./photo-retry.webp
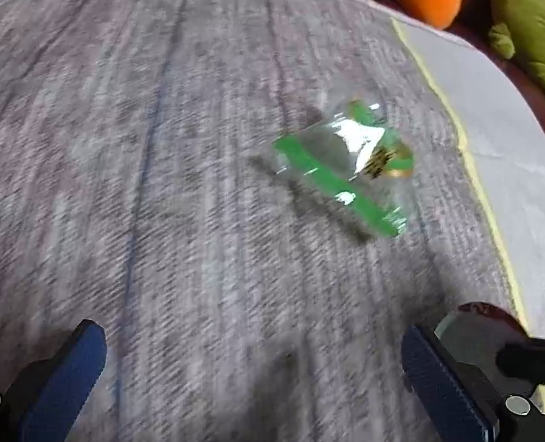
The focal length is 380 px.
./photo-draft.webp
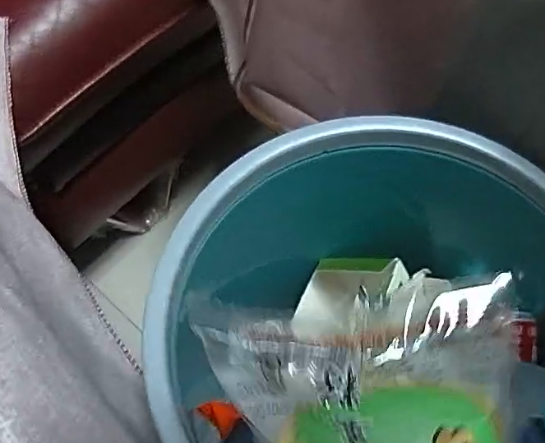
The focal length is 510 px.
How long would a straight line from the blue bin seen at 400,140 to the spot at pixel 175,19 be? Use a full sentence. The spot at pixel 175,19 lies at a distance from the blue bin seen at 400,140 of about 0.305 metres.
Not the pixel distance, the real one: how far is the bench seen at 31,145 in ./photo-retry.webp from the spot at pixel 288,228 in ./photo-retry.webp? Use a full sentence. The vector from the bench seen at 31,145 in ./photo-retry.webp to the spot at pixel 288,228 in ./photo-retry.webp has a length of 0.133 metres.
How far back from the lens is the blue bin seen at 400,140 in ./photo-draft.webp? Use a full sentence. Along the camera's viewing axis, the blue bin seen at 400,140 in ./photo-draft.webp is 0.261 metres out.
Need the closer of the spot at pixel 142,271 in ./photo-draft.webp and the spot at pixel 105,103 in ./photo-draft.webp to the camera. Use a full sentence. Comparing the spot at pixel 142,271 in ./photo-draft.webp and the spot at pixel 105,103 in ./photo-draft.webp, the smaller distance from the camera belongs to the spot at pixel 105,103 in ./photo-draft.webp.
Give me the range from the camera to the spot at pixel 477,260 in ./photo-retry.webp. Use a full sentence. The distance between the lens and the spot at pixel 477,260 in ./photo-retry.webp is 0.220 metres.
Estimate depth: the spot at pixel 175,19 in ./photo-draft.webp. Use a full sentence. The spot at pixel 175,19 in ./photo-draft.webp is at a depth of 0.465 metres.
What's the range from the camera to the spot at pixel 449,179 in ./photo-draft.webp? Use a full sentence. Looking through the camera, the spot at pixel 449,179 in ./photo-draft.webp is about 0.272 metres away.
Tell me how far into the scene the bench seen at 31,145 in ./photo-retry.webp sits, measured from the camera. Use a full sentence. The z-distance from the camera to the bench seen at 31,145 in ./photo-retry.webp is 0.152 metres.
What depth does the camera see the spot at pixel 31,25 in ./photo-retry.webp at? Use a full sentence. The range from the camera to the spot at pixel 31,25 in ./photo-retry.webp is 0.201 metres.
